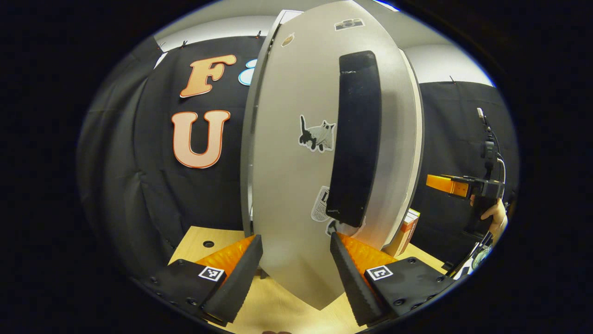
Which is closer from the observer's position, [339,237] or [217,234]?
[339,237]

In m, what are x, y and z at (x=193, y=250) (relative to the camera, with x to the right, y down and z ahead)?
(-0.526, 0.466, 0.506)

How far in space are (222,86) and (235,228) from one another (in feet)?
3.017

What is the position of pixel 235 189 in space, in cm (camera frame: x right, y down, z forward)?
(-32.5, 11.8, 73.4)

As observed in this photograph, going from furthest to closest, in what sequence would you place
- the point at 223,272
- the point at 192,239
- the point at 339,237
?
the point at 192,239, the point at 339,237, the point at 223,272

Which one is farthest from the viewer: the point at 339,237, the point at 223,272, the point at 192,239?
the point at 192,239

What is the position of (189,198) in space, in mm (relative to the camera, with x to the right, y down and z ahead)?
(-615, 190, 670)

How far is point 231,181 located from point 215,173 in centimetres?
9.8

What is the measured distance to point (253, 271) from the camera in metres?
0.095

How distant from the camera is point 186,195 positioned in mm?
661

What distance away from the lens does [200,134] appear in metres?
0.622

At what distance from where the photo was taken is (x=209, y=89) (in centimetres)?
58.1

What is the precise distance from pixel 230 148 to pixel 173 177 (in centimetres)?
40.7

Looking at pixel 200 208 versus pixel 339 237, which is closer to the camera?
pixel 339 237

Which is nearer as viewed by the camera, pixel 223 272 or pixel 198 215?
pixel 223 272

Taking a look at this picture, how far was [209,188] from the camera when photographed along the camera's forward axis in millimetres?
694

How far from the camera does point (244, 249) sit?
106mm

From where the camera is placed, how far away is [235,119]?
656 mm

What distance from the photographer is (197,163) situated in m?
0.651

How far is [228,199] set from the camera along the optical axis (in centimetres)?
73.6

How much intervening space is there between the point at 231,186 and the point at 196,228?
0.409 meters

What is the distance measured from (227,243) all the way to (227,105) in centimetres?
81.8

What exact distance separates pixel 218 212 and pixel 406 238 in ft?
3.179
